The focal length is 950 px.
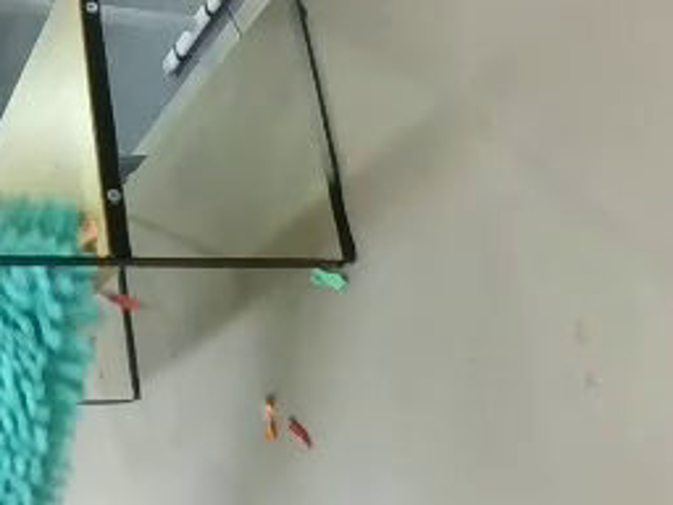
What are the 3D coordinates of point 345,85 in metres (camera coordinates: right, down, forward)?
(0.007, -0.107, 0.601)

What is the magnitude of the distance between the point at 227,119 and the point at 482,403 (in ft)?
1.151

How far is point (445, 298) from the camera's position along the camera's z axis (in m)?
0.515

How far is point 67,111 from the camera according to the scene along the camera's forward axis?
22.20 inches

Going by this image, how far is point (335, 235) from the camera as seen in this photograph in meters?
0.609

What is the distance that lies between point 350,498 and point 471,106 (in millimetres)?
259

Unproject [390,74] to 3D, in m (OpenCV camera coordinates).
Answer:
(0.034, -0.106, 0.560)

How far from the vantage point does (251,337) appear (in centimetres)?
70.9

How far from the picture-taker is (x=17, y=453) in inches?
21.13

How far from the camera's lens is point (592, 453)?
1.384 ft

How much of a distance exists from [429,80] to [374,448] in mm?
222

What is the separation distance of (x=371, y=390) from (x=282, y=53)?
252mm

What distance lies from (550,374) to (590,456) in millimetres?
45

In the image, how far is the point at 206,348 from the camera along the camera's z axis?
2.541ft

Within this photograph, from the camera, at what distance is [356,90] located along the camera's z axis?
1.936 ft

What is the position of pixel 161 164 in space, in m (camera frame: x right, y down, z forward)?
(-0.159, -0.082, 0.854)

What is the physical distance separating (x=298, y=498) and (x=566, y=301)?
28.5cm

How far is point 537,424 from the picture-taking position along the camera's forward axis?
45.2cm
